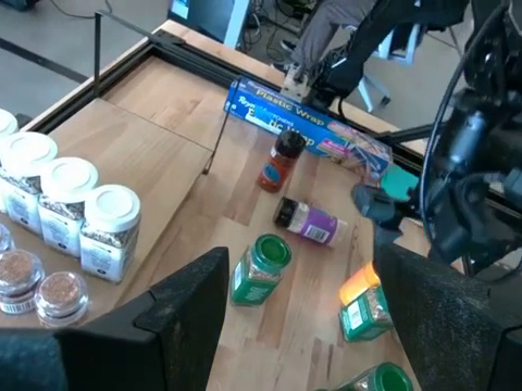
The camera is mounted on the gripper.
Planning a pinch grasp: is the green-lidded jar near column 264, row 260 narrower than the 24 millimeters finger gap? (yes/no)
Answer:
No.
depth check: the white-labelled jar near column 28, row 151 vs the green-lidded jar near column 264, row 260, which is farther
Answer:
The green-lidded jar is the farther one.
